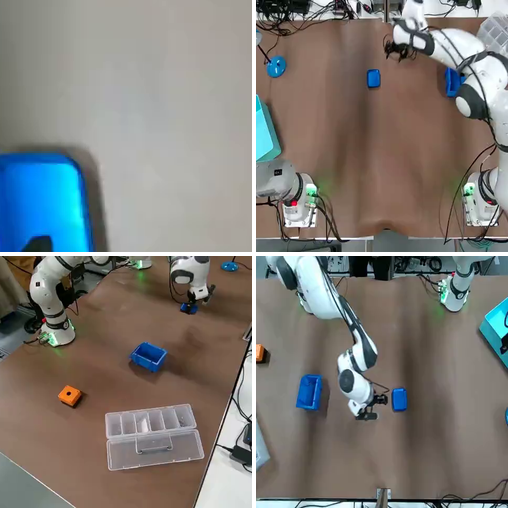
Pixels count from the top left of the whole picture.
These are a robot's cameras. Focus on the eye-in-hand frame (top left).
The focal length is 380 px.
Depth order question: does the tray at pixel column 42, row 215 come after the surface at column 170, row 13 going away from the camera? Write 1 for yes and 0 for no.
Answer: 1
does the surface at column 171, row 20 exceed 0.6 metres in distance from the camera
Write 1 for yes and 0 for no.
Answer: 0
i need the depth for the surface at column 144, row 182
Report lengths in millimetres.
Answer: 283 millimetres
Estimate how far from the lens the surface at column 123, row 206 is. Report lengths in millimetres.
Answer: 295 millimetres
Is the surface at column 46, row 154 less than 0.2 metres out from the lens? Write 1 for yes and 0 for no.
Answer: 0
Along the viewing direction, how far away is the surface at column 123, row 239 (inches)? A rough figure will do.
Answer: 12 inches
